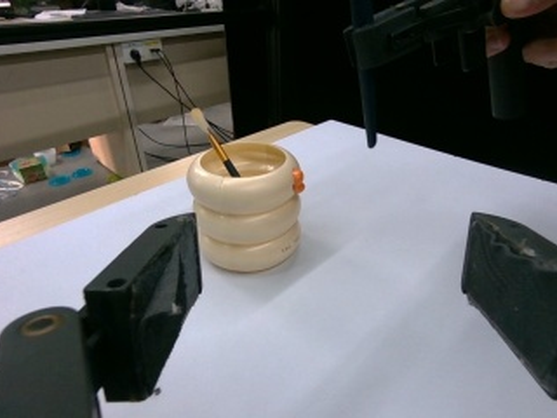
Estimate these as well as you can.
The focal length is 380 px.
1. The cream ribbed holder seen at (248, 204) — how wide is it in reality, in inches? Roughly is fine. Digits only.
4
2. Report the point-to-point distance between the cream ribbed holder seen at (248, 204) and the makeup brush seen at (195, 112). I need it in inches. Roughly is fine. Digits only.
4
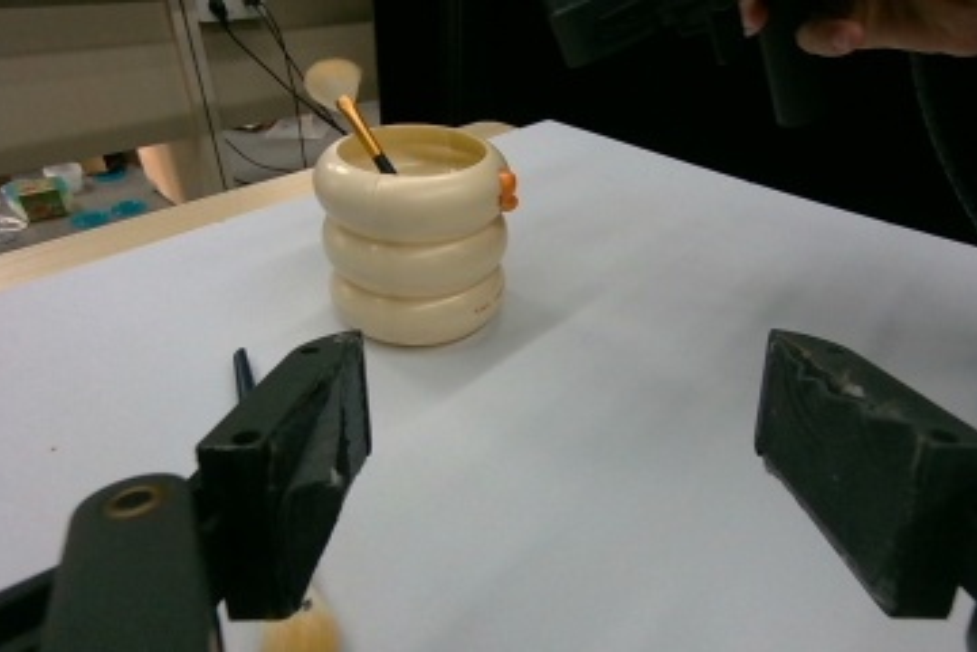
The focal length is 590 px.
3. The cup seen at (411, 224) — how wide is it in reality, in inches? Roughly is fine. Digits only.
4
